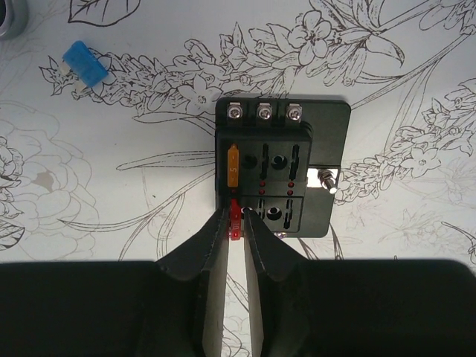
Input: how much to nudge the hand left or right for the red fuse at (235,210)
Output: 5 millimetres to the right or so.
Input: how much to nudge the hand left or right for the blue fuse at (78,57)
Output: 71 millimetres to the left or so.
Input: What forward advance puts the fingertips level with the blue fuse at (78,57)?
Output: That'd be 53 millimetres.
